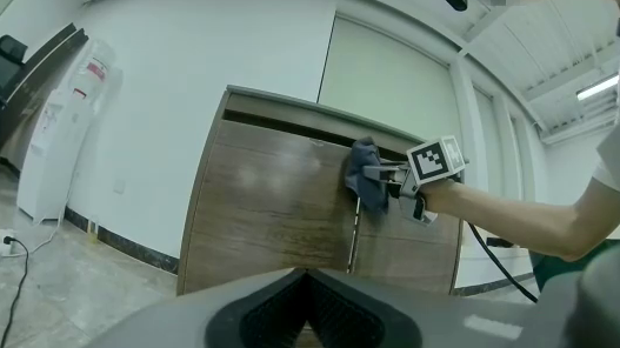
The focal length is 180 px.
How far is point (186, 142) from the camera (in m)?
0.879
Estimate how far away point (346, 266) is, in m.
0.378
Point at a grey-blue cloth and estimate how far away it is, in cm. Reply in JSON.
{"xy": [372, 192], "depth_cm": 37.6}
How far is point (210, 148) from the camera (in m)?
0.369
